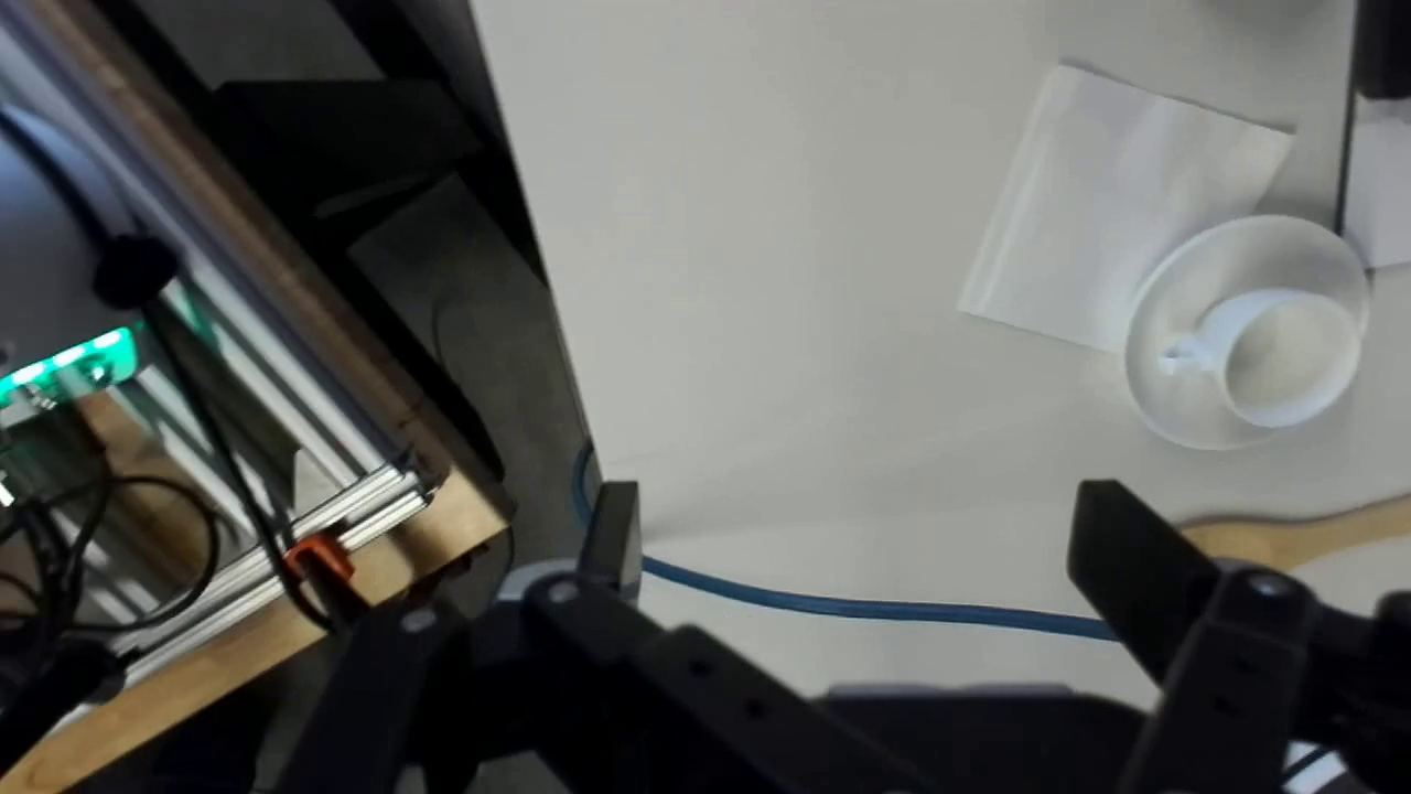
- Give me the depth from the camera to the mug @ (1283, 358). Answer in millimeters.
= 412
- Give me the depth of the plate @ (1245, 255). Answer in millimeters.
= 394
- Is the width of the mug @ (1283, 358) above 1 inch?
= Yes.
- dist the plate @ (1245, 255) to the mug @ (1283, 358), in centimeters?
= 6.1
